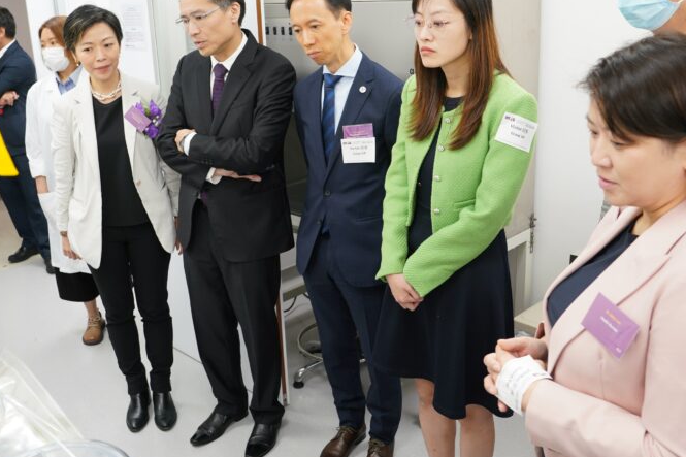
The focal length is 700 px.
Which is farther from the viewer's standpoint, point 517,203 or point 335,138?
point 517,203

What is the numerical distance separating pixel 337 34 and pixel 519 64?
3.08 feet

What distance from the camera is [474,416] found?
81.2 inches

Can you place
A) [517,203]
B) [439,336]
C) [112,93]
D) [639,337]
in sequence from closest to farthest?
1. [639,337]
2. [439,336]
3. [112,93]
4. [517,203]

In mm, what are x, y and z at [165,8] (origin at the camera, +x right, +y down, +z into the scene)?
(-806, -998, 3084)

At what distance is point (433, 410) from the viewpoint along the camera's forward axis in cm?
214

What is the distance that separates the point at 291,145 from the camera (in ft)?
10.4

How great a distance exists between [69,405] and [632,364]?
2574 mm

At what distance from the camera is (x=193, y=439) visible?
2.71 metres

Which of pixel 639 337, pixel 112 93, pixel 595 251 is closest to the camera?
pixel 639 337

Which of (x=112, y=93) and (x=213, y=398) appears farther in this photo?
(x=213, y=398)

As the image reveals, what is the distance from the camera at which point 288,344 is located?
11.5 feet

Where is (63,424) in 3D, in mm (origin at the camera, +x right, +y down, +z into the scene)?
(-491, 344, 1215)

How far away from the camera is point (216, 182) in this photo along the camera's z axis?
7.83 ft

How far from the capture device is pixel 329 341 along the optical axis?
2.52 meters

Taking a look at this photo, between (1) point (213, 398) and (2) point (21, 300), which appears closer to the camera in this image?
(1) point (213, 398)

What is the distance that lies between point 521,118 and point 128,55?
2.17 meters

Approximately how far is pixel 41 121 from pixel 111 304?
1.24 m

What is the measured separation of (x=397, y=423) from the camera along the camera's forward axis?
2.56 meters

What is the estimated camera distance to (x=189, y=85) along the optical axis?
2417 millimetres

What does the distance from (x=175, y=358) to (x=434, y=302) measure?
181 cm

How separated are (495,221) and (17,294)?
3397 mm

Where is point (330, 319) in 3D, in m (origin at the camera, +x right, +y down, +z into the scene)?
(-0.05, 0.32, 2.48)
